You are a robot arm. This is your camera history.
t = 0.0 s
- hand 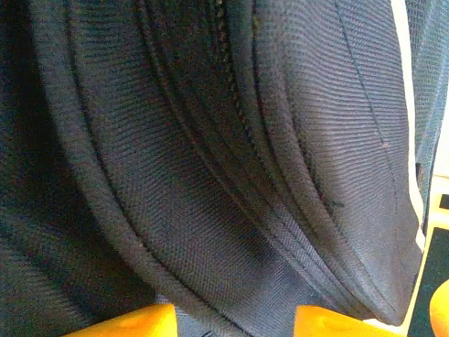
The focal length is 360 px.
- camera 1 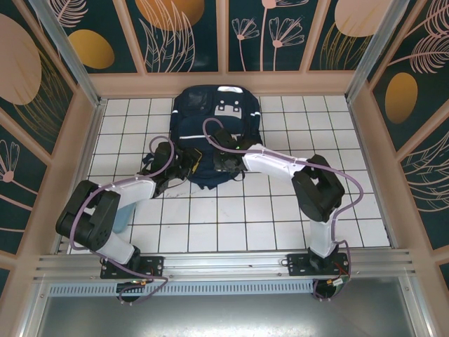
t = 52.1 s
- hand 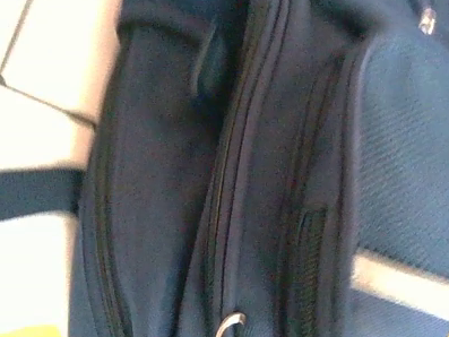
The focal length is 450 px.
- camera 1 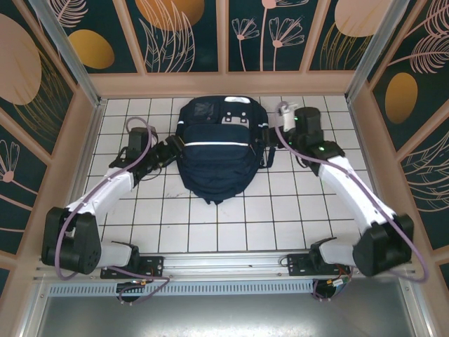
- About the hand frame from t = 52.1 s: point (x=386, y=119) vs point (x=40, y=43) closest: point (x=386, y=119)
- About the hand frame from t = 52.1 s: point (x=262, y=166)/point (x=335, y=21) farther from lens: point (x=335, y=21)
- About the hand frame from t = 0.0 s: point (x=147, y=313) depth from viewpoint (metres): 0.082
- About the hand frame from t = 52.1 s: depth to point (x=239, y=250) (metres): 0.153
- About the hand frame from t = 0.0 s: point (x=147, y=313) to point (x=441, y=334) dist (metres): 0.754
